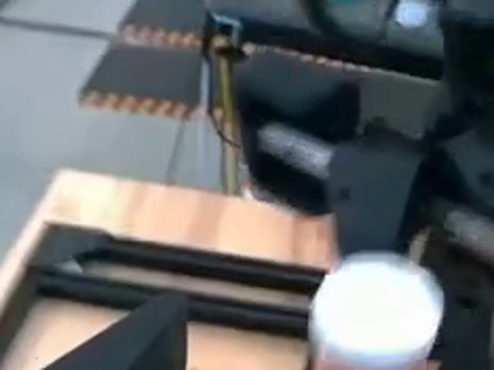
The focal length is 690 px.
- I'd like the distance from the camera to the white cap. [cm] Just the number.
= 14.2
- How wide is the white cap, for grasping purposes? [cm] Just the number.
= 2.6
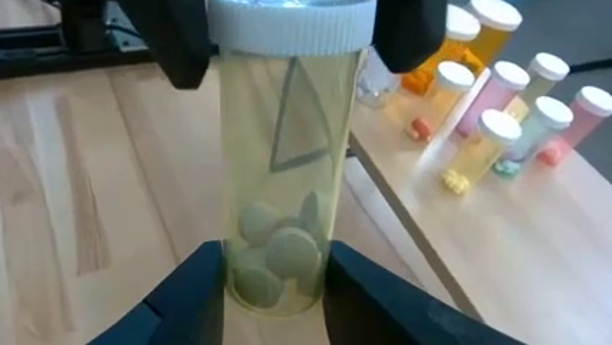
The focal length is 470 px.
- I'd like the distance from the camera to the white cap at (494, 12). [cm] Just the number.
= 39.1
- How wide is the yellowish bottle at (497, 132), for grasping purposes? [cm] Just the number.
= 2.4
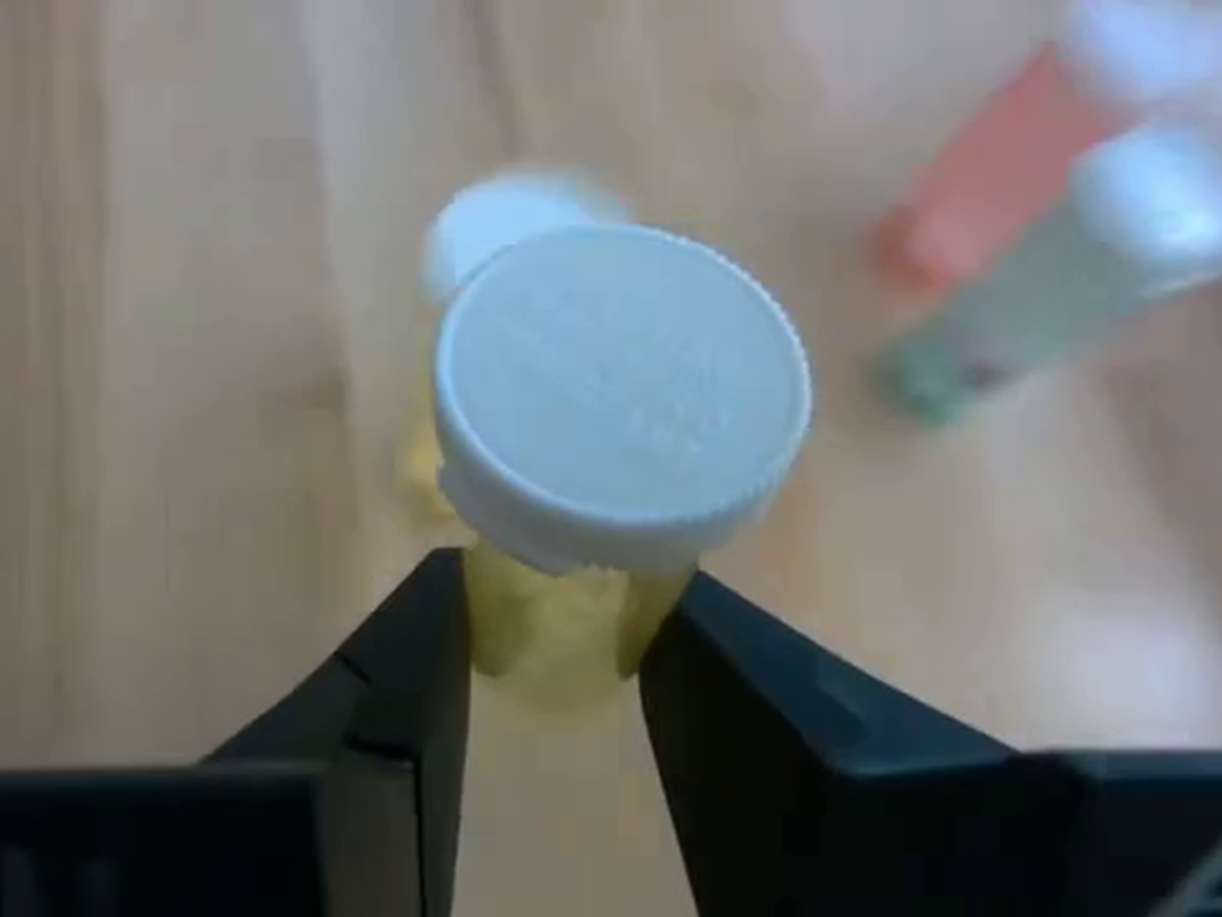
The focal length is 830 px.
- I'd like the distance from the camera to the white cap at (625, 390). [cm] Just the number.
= 5.9
